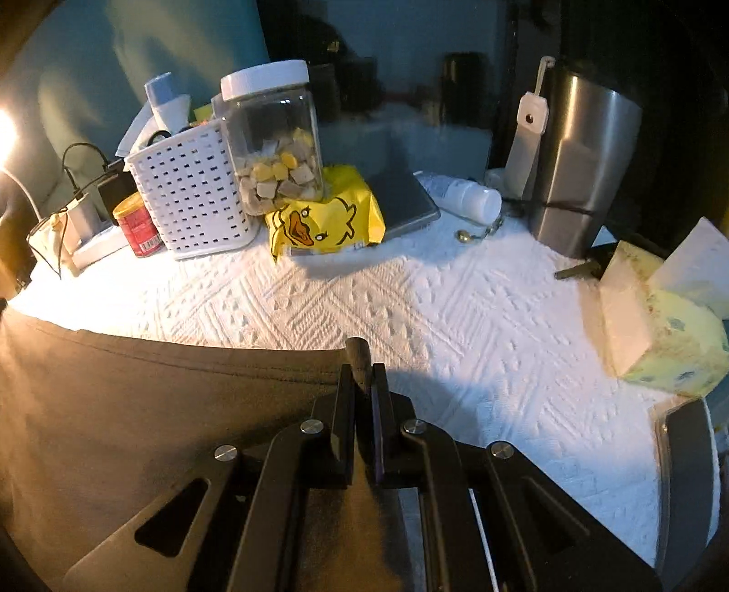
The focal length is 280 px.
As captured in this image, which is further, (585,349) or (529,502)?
(585,349)

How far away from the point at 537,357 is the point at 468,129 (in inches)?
13.61

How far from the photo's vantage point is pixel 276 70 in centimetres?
13.3

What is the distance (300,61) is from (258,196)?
0.108 metres

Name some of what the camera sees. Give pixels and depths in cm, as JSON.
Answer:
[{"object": "cover", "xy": [455, 309], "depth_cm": 16.9}]

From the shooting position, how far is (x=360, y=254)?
8.31 inches

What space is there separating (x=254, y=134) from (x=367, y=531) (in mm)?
235

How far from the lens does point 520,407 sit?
0.399 ft

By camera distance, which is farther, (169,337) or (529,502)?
(169,337)

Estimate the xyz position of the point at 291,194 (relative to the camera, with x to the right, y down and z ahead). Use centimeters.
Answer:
(-5.1, -7.5, 19.2)

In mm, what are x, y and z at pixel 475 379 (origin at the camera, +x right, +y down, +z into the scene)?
(61, 43, 136)

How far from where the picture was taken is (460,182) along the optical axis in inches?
8.86

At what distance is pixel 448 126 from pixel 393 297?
1.026ft

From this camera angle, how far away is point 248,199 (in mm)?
192

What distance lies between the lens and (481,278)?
18.6cm

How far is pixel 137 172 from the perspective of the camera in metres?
0.160

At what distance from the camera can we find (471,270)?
0.629 feet

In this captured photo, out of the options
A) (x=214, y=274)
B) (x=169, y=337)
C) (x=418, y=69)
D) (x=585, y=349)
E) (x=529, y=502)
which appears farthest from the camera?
(x=418, y=69)
